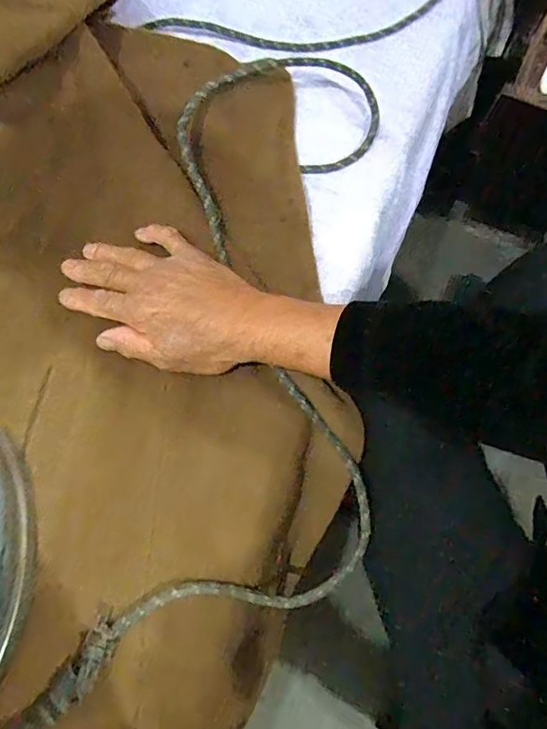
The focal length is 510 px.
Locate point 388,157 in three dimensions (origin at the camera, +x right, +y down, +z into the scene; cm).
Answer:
(10.3, -18.8, 44.9)

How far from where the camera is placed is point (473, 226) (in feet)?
3.15

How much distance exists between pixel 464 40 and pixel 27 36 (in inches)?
16.97

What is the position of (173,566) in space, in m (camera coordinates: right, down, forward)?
(-0.069, 0.137, 0.356)

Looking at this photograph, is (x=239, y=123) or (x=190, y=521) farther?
(x=239, y=123)

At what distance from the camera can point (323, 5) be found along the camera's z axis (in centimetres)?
47.4

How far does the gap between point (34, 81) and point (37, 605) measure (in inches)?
14.03

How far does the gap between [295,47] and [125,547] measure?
45.3 cm

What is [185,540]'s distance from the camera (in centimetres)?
36.2

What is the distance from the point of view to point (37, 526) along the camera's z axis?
353mm

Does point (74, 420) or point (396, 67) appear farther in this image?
point (396, 67)

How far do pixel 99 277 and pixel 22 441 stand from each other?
0.441 feet

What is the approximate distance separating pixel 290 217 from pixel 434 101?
8.39 inches

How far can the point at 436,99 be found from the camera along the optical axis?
1.606ft

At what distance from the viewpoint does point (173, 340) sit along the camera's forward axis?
0.36 metres

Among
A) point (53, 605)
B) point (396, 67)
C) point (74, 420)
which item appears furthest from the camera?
point (396, 67)

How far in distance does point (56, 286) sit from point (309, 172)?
23.5 centimetres

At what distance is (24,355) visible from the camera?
1.258ft

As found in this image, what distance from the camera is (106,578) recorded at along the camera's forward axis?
1.137ft

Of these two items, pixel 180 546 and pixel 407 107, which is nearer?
pixel 180 546

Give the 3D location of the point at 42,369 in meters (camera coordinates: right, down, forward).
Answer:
(-0.176, 0.003, 0.383)

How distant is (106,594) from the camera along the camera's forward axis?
1.126 ft

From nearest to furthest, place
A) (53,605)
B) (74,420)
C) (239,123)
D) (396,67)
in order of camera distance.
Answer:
(53,605), (74,420), (239,123), (396,67)
